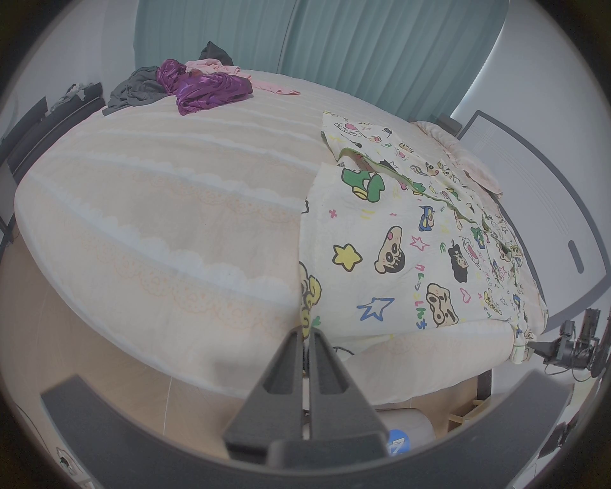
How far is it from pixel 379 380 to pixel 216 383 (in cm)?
10.5

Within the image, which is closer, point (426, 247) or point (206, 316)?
point (206, 316)

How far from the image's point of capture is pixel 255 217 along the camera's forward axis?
12.3cm

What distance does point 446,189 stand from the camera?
28.0cm

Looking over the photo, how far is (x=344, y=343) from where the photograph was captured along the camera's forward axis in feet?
0.29

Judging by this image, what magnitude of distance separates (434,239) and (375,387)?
0.517ft

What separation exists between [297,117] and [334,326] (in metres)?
0.37

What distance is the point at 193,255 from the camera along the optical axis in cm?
9.5

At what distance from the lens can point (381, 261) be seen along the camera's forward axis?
0.380 ft

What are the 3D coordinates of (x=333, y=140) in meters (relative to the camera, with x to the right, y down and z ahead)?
(0.042, -0.153, 0.220)

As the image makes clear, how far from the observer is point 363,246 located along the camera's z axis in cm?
11.8

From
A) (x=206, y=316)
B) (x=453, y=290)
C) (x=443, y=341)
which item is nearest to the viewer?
(x=206, y=316)

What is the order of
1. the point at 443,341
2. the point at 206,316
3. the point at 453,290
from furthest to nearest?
the point at 453,290
the point at 443,341
the point at 206,316

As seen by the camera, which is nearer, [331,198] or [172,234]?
[172,234]

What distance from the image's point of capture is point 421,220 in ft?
0.52

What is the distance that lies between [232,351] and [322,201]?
12.1 cm

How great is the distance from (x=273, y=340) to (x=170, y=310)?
6.5 centimetres

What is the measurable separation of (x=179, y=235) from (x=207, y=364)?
8.6cm

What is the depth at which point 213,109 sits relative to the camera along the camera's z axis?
24.2 cm

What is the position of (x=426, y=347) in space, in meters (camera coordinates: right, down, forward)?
(0.098, 0.084, 0.099)

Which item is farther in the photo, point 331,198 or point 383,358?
point 331,198

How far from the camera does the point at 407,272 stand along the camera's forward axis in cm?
11.8

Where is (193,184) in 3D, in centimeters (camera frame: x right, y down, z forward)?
(-10.0, -5.3, 12.5)
